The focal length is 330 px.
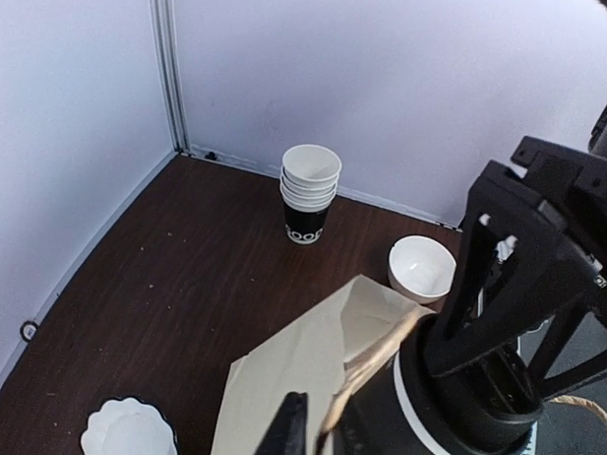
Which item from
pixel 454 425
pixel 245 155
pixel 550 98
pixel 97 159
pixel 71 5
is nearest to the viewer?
pixel 454 425

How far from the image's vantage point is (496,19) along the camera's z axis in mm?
394

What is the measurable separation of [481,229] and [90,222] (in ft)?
2.17

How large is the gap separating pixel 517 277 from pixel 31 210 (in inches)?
24.16

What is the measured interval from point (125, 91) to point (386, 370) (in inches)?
25.98

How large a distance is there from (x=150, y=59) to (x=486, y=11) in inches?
25.13

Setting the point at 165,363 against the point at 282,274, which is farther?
the point at 282,274

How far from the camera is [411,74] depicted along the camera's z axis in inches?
20.29

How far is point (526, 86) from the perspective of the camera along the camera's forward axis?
44.7 cm

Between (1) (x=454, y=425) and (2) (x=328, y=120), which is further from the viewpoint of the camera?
(2) (x=328, y=120)

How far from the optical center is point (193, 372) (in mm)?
421

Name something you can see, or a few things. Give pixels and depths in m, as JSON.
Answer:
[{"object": "cup", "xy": [436, 422], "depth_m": 0.107}]

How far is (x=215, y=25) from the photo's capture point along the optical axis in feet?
1.81

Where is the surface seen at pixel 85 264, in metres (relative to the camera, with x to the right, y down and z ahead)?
(-0.407, 0.066, 0.523)

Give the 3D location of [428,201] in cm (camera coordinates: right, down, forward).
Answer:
(27.4, -5.8, 69.0)

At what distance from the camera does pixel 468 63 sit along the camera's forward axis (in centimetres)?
46.4

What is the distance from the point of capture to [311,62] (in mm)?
560

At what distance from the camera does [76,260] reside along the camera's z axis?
0.53 meters
